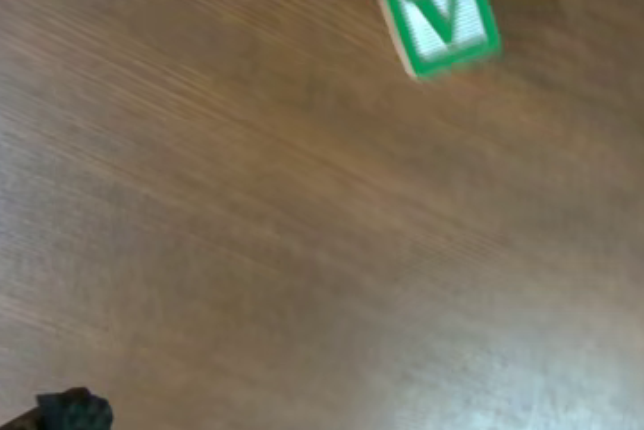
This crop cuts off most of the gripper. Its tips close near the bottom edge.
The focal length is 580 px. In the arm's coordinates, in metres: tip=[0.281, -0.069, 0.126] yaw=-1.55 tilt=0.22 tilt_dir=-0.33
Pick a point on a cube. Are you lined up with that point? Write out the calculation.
Cube: pixel (436, 0)
Spot straight below the gripper: (365, 214)
Offset right in the picture ≈ 0.021 m
Offset up in the picture ≈ 0.077 m
Picture right, in the arm's axes = (cos(yaw), sin(yaw)) = (cos(-1.55), sin(-1.55)) = (0.021, -1.000)
Picture up, in the arm's axes = (-sin(yaw), cos(yaw)) = (1.000, 0.021)
Move = offset right × picture right + offset up × picture up = 0.021 × (0.021, -1.000) + 0.077 × (1.000, 0.021) = (0.077, -0.019) m
New position = tip + move = (0.281, -0.069) + (0.077, -0.019) = (0.358, -0.088) m
Distance to move = √(0.077² + (-0.019)²) = 0.079 m
Lined up (within 0.02 m)? 0.079 ≥ 0.02, so no
